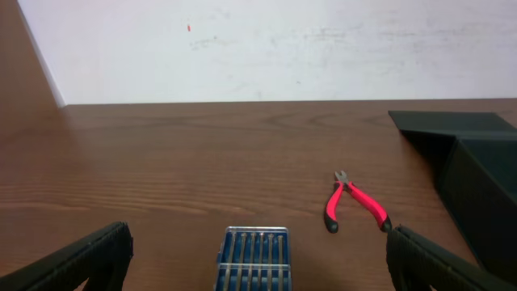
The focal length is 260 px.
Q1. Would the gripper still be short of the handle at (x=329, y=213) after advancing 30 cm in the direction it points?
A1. No.

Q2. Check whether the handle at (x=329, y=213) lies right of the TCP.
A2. Yes.

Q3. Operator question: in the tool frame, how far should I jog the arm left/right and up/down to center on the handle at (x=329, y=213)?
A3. Right 8.0 cm / down 13.2 cm.

